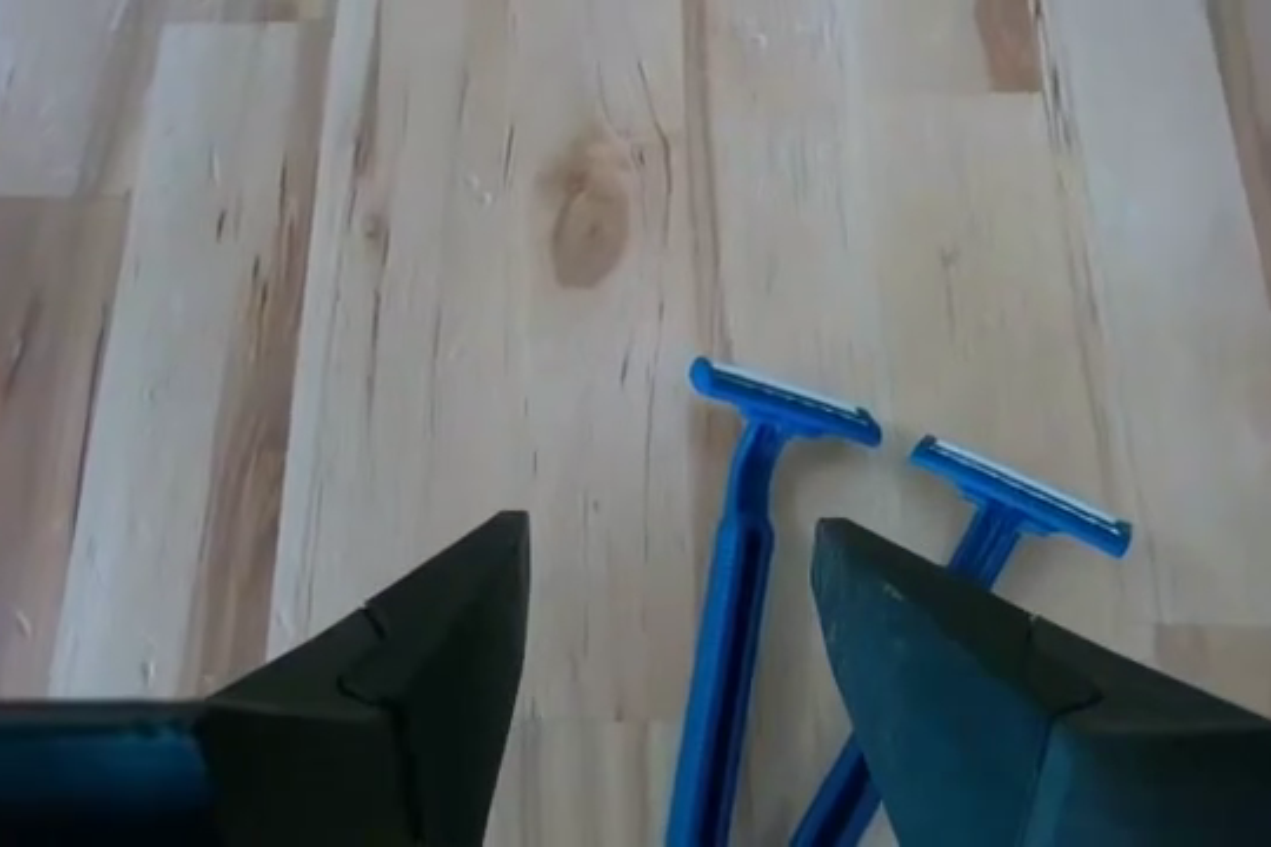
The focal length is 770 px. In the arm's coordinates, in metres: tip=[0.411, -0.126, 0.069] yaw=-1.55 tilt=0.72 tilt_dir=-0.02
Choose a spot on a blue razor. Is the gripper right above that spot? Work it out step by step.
Blue razor: at (784, 412)
Spot straight below the gripper: (649, 612)
Offset right in the picture ~ 0.028 m
Offset up in the picture ~ 0.039 m
Picture right, in the arm's axes = (cos(yaw), sin(yaw)) = (cos(-1.55), sin(-1.55)) = (0.021, -1.000)
Picture up, in the arm's axes = (-sin(yaw), cos(yaw)) = (1.000, 0.021)
Move = offset right * picture right + offset up * picture up = 0.028 * (0.021, -1.000) + 0.039 * (1.000, 0.021) = (0.040, -0.027) m
Goal = tip + move = (0.411, -0.126) + (0.040, -0.027) = (0.451, -0.153) m
Length of the move = sqrt(0.040**2 + (-0.027)**2) = 0.048 m
Lined up (within 0.02 m)? 0.048 >= 0.02, so no
